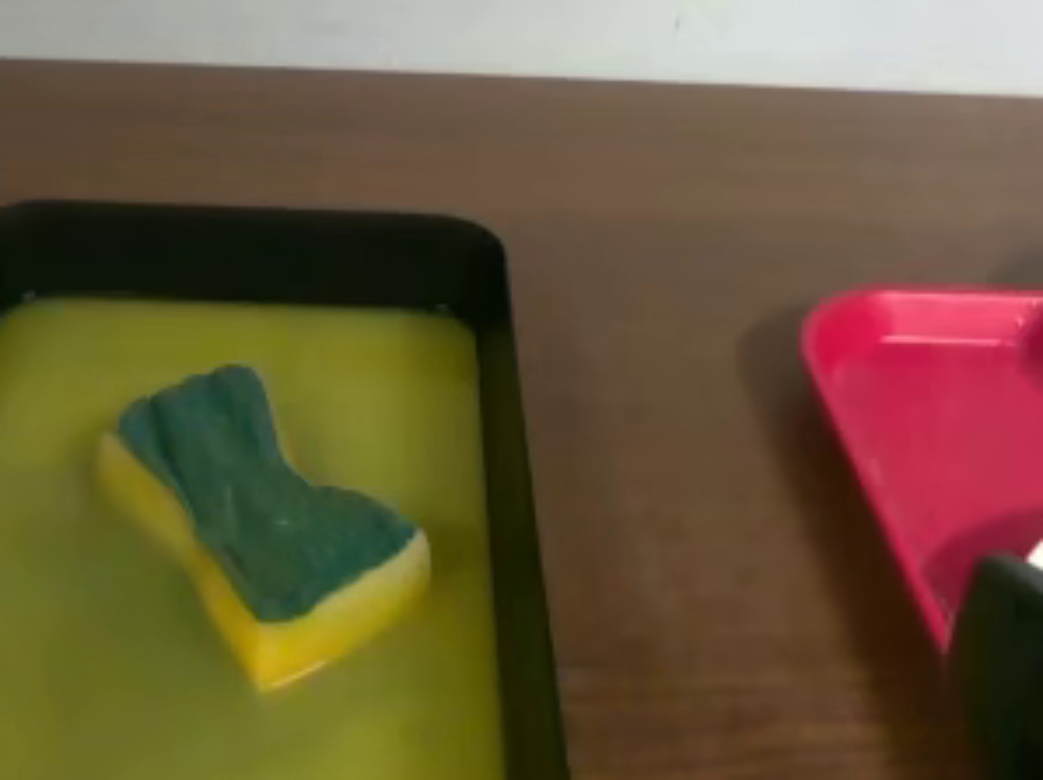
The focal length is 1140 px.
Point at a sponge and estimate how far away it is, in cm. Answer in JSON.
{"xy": [309, 564], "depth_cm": 27.8}
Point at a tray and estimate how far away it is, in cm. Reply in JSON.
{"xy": [1009, 417], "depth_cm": 38.3}
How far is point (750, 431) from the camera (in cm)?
37.5
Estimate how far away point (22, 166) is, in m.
0.512
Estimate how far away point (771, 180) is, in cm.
52.8
